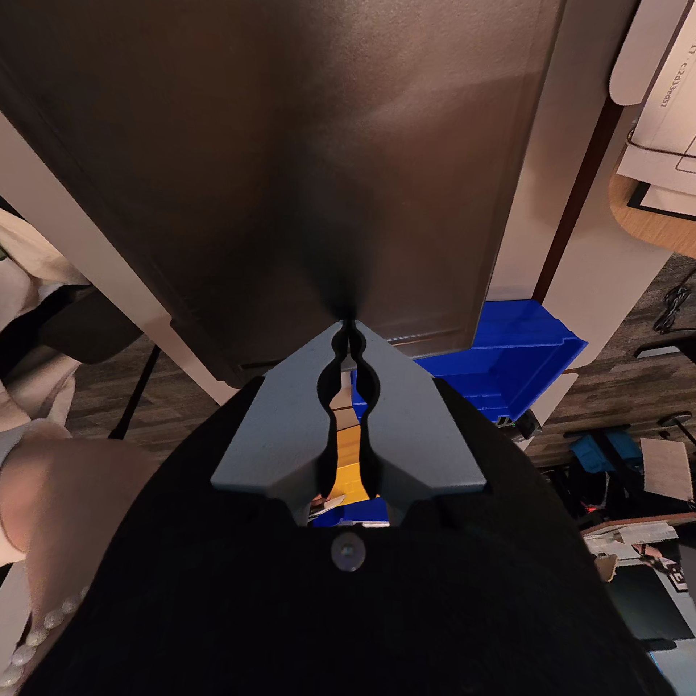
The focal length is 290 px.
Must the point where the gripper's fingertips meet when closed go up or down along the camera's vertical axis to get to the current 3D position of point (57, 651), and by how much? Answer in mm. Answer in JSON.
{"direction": "down", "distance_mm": 58}

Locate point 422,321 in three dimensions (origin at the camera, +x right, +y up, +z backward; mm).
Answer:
(41, 14, -160)

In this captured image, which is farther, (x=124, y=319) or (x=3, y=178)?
(x=124, y=319)

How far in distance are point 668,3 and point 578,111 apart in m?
0.071

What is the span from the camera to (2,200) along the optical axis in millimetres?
326

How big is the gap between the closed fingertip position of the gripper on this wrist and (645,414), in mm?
3582

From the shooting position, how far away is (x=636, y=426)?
2744 millimetres

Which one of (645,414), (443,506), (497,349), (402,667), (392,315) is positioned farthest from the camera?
(645,414)

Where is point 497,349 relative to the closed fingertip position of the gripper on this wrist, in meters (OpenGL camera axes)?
(0.273, -0.017, -0.379)

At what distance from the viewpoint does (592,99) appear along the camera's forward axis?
267 mm

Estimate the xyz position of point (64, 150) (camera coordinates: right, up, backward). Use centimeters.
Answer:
(-8.7, 6.1, -9.0)

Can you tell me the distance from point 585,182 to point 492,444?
0.394 meters

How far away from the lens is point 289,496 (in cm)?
6.8

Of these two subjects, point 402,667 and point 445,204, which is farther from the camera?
point 445,204

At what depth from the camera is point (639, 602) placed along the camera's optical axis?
4447 mm

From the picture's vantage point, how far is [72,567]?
16.0 cm

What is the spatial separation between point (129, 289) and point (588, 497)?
4.256 metres

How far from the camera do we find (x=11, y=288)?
0.386 metres

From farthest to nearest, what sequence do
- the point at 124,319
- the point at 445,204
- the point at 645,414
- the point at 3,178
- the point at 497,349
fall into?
the point at 645,414, the point at 497,349, the point at 124,319, the point at 3,178, the point at 445,204

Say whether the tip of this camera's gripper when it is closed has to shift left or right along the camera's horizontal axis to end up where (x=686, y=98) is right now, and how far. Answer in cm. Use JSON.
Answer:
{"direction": "right", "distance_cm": 19.8}

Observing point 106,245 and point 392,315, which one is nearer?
point 392,315

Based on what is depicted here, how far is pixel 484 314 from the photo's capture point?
417 mm

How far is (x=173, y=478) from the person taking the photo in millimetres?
65

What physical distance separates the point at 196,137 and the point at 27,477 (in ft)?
0.797

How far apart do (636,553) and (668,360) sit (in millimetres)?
1843

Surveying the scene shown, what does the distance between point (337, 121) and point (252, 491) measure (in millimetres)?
106

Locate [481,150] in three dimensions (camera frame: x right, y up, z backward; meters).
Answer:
(0.046, 0.068, -0.101)
